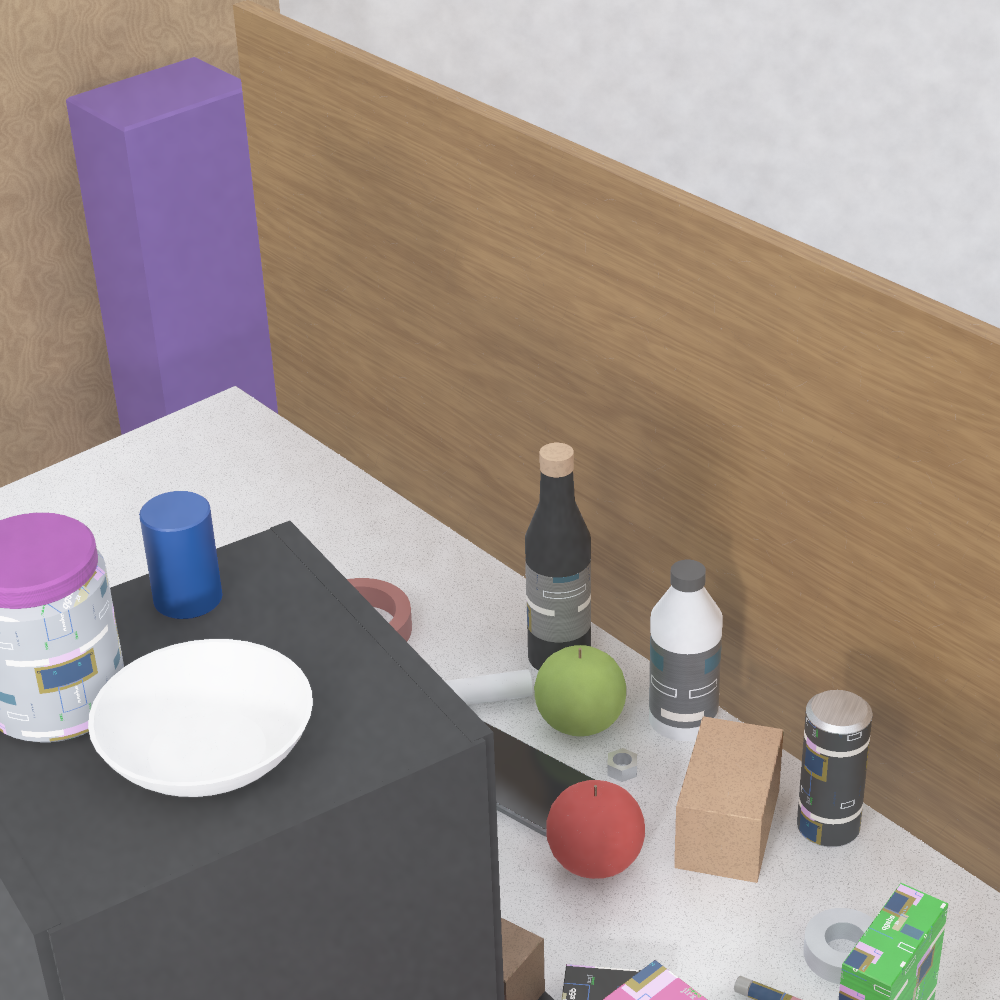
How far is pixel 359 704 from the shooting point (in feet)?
3.87

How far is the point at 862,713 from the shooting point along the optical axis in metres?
1.55

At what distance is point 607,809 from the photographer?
155.6 centimetres

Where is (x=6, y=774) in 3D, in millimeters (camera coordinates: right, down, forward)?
(-291, 162, 1137)

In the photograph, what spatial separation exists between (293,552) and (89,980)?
347mm

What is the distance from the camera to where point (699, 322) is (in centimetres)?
166.9

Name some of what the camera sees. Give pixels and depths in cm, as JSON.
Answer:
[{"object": "can", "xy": [834, 768], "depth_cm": 156.0}, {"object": "bowl", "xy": [201, 716], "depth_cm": 116.8}]

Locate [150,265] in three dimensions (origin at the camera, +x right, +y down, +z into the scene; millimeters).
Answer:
(-456, -306, 2521)

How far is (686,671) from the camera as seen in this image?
1683mm

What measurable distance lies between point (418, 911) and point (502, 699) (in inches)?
23.15

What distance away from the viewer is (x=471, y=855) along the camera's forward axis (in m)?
1.19

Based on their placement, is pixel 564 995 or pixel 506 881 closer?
pixel 564 995

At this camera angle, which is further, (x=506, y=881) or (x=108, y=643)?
(x=506, y=881)

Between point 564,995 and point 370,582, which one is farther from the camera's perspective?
point 370,582

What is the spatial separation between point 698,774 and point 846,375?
0.35m

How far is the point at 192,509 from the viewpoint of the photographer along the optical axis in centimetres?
123.1

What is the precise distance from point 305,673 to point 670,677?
1.833 feet

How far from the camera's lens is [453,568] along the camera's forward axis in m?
1.95
